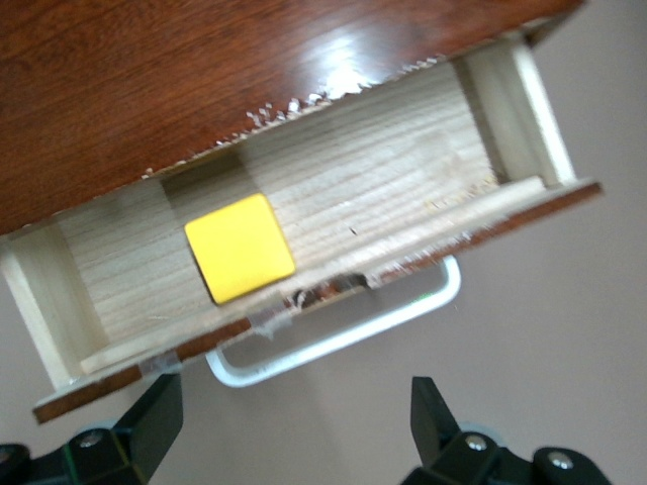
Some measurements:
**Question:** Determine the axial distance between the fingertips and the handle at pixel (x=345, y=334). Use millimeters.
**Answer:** 140 millimeters.

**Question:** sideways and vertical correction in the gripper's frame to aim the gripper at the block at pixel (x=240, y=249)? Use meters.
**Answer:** Left 0.038 meters / up 0.050 meters.

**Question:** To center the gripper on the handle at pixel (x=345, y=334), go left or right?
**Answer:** Right.

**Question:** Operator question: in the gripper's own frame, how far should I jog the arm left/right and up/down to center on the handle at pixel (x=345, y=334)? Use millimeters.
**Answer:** Right 27 millimeters / down 28 millimeters.

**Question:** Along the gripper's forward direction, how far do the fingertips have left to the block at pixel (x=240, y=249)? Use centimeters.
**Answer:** 6.6 centimeters.

